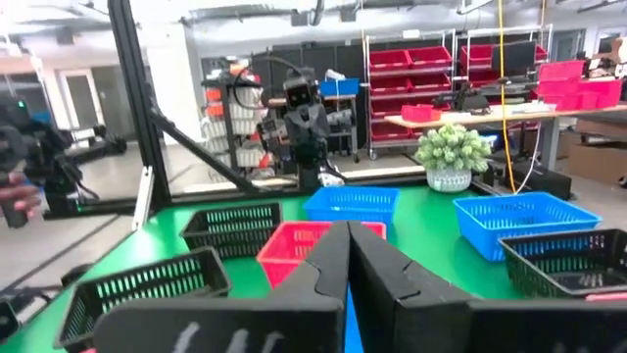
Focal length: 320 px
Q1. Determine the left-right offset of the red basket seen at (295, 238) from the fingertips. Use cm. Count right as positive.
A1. -3.9

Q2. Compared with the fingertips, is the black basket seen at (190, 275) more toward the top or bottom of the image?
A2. bottom

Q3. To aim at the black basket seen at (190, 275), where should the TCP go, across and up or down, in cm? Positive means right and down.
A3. -16.9, +20.1

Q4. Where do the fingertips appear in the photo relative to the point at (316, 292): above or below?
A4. above

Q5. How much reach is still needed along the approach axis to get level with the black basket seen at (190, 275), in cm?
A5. 24.1

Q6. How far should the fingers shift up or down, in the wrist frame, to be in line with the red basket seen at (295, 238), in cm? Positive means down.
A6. +19.0

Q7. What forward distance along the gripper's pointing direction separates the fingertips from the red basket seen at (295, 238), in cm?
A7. 31.3

